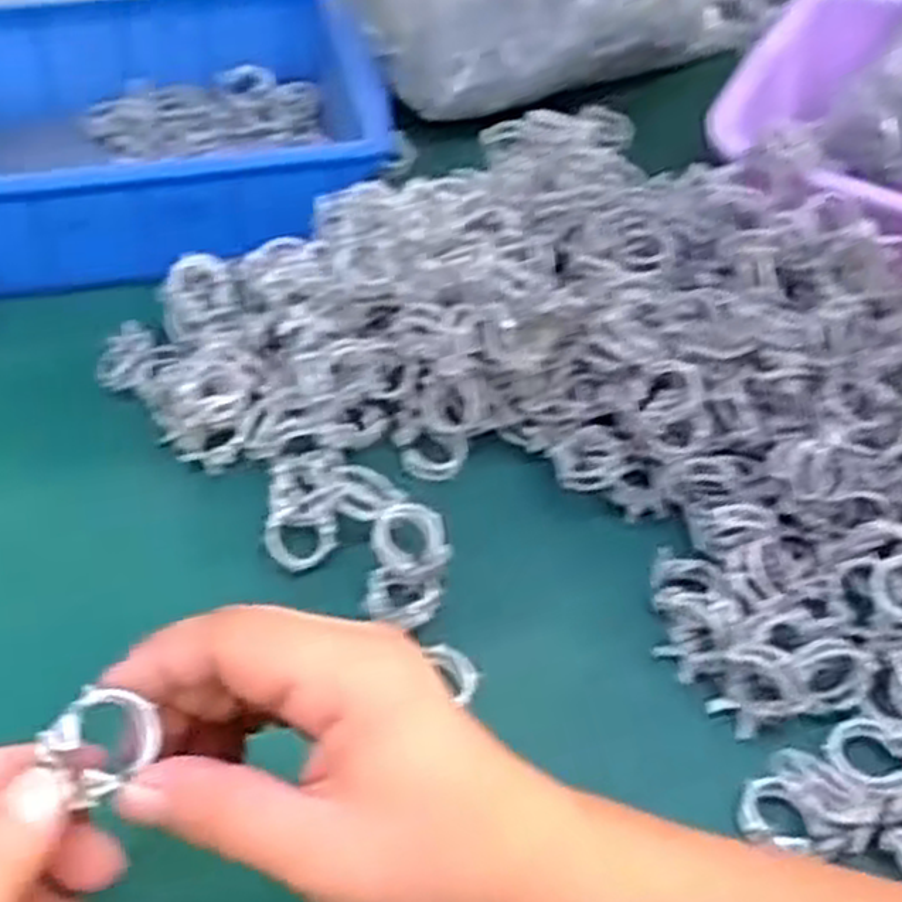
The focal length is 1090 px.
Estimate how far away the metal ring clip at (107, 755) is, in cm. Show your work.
Endpoints: (56, 769), (146, 698)
True size ≈ 2.9 cm
Size in pixels = √((146 - 56)² + (769 - 698)²) = 115 px
Distance = focal length × true size / size in pixels = 1090 × 2.9 / 115 = 27.5 cm
